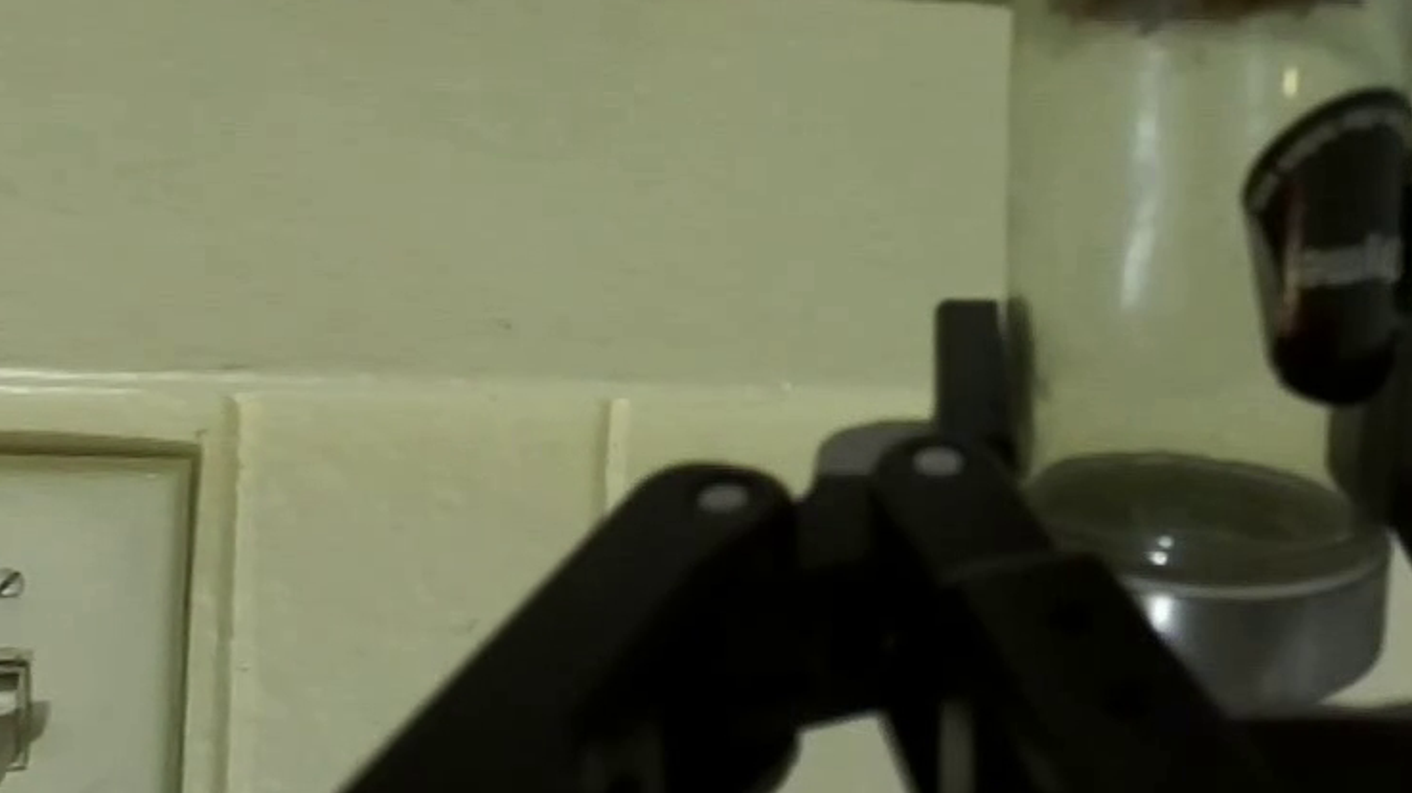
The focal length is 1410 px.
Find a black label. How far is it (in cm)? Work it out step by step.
Location: (1340, 175)
Opposite edges: (1336, 100), (1336, 403)
Size in pixels = 403 - 100 = 303 px
True size ≈ 3.2 cm
Distance = focal length · true size / size in pixels = 1410 · 3.2 / 303 = 14.9 cm
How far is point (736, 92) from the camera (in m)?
0.325
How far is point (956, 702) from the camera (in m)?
0.102
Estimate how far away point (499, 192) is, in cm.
31.7
